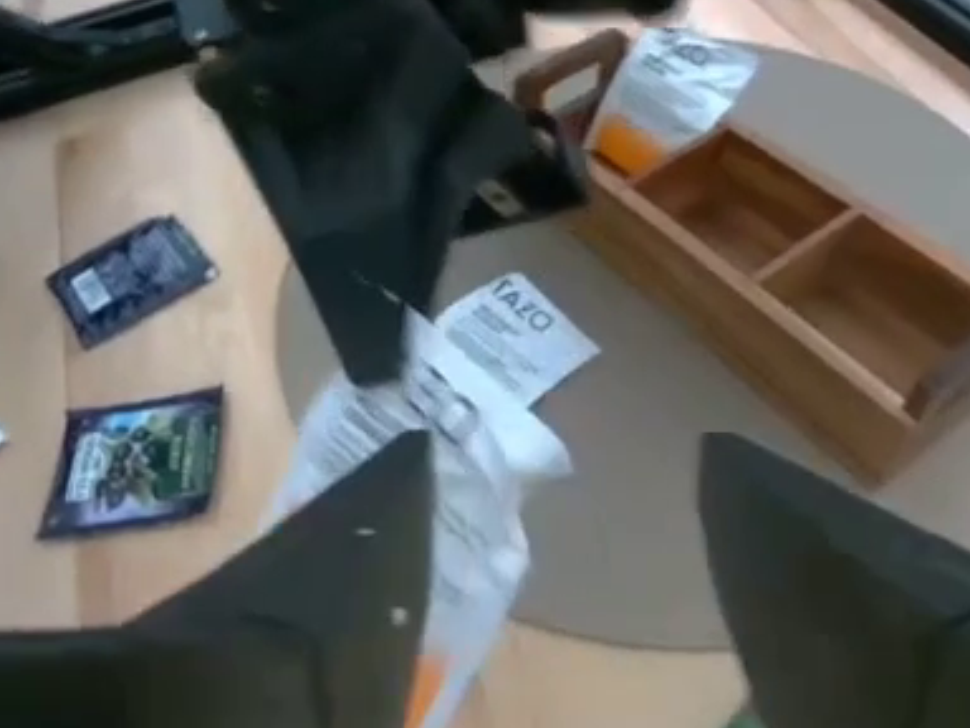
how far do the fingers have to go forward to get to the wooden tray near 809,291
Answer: Still 0.251 m.
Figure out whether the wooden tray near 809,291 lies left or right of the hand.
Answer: Right, judging by the image.
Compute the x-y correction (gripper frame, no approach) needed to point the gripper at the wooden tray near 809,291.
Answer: The gripper should go 0.127 m right and 0.058 m down.
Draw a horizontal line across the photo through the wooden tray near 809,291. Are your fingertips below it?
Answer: Yes.
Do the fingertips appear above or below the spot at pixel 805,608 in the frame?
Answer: The fingertips appear above the spot at pixel 805,608 in the frame.
